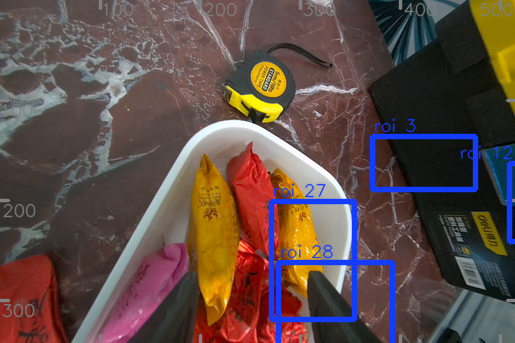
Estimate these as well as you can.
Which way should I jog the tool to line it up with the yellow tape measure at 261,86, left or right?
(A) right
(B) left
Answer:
A
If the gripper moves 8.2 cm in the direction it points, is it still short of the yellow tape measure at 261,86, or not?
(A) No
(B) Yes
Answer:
B
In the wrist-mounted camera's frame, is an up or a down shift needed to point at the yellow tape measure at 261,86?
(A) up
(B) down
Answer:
A
